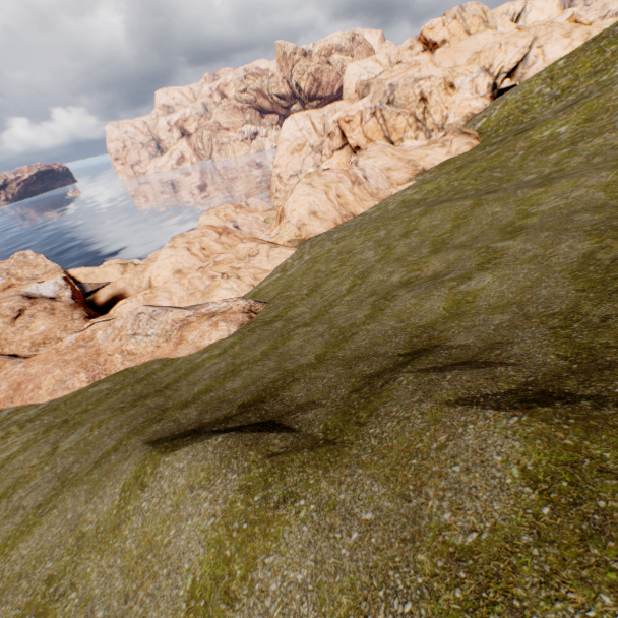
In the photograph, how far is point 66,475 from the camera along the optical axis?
915cm

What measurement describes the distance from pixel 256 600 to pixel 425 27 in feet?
334

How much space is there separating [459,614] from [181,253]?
3363 cm

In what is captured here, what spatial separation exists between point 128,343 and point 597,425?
20617mm

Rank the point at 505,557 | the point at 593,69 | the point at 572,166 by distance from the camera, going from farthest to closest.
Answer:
the point at 593,69 → the point at 572,166 → the point at 505,557

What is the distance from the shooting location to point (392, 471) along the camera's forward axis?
445 cm

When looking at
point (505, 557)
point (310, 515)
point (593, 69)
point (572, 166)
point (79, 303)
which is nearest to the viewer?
point (505, 557)

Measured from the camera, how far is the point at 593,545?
2.79 m

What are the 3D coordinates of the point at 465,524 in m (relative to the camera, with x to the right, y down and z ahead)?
(1.64, 2.27, 3.45)

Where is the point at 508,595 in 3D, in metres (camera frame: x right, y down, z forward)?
(1.71, 2.45, 2.82)

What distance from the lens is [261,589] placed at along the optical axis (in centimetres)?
385

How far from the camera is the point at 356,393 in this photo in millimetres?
6927

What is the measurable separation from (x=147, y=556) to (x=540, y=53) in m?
83.9

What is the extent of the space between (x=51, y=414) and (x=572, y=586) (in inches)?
744

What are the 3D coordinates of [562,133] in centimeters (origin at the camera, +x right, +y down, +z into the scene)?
(2051, -1421, 2648)

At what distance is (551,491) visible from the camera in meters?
3.30

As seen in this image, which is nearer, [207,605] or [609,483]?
[609,483]

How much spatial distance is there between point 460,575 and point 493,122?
208 ft

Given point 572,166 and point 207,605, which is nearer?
point 207,605

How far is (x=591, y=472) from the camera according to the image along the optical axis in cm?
331

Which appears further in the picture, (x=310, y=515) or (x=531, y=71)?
(x=531, y=71)

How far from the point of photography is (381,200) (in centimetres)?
3751

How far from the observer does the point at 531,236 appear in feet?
40.0
